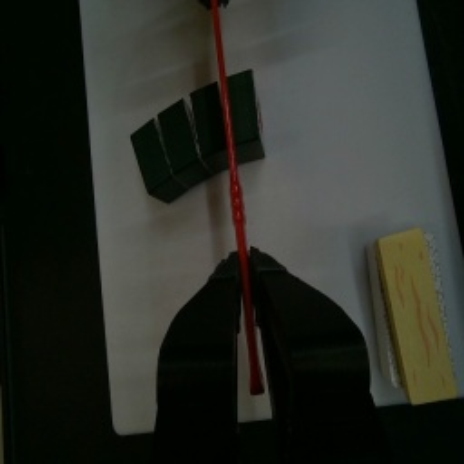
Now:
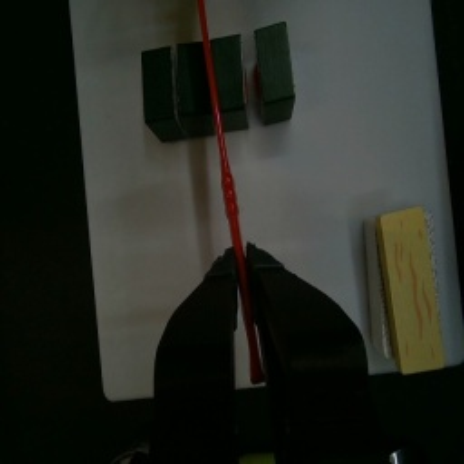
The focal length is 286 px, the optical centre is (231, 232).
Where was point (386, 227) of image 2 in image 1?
[385, 250]
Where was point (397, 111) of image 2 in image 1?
[394, 137]
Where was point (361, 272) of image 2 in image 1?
[365, 299]
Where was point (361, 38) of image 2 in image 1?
[354, 71]
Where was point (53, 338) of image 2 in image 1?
[65, 371]
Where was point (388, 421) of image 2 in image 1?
[404, 460]
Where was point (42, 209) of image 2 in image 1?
[58, 247]
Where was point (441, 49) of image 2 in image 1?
[434, 75]
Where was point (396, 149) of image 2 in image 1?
[394, 173]
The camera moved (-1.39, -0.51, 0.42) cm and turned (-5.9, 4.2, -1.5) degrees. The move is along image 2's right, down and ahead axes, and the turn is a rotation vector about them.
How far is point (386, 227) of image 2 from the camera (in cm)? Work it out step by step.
Same point in image 1: (385, 250)
Lens distortion: small
With the camera's turn undone = (385, 250) rotated by (5.9, -4.2, 1.5) degrees = (359, 224)
Parallax in x = 359 - 386 = -27 px
Pixels from centre = 359 - 231 = 128 px
Depth = (focal length * move right - pixels from centre * move ahead) / parallax = (286 * (-1.39) - 128 * 0.42) / (-27) = (-397.54 - 53.76) / (-27) = -451.3 / (-27) = 16.7 cm
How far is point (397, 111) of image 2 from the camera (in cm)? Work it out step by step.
Same point in image 1: (394, 137)
Lens distortion: small, but non-square pixels can throw off triangulation
Depth by eye ≈ 19.5 cm
